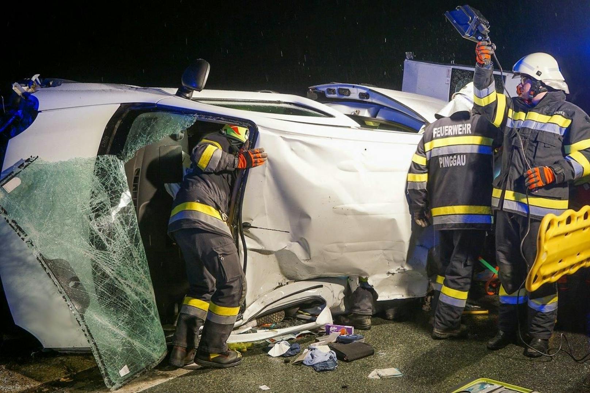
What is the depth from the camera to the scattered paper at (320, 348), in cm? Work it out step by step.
Edge pixels: (309, 348), (329, 347)
Real size parallel to the image plane ≈ 13.1 cm
Size in the image = √((329 − 309)² + (348 − 347)²) = 20 px
Focal length ≈ 550 px
Distance from the camera = focal length × real size / size in the image = 550 × 13.1 / 20 = 360.2 cm
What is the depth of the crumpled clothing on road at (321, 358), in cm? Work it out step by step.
Edge pixels: (303, 360), (337, 360)
Real size parallel to the image plane ≈ 21.6 cm
Size in the image = 337 − 303 = 34 px
Distance from the camera = focal length × real size / size in the image = 550 × 21.6 / 34 = 349.4 cm
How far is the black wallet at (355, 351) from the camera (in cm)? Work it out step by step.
Edge pixels: (335, 353), (374, 349)
Real size parallel to the image plane ≈ 25.8 cm
Size in the image = √((374 − 335)² + (353 − 349)²) = 39 px
Distance from the camera = focal length × real size / size in the image = 550 × 25.8 / 39 = 363.8 cm
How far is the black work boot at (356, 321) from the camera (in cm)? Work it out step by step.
Edge pixels: (338, 319), (371, 323)
Real size parallel to the image plane ≈ 24.9 cm
Size in the image = √((371 − 338)² + (323 − 319)²) = 33 px
Distance from the camera = focal length × real size / size in the image = 550 × 24.9 / 33 = 415.0 cm
